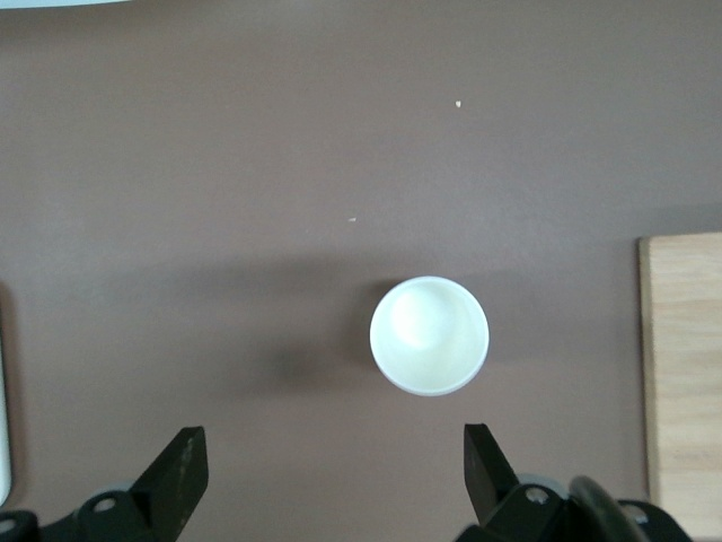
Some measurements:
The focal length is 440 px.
The true width of the cup is 8.7 centimetres.
In this image, the depth of the cup is roughly 34.6 centimetres.
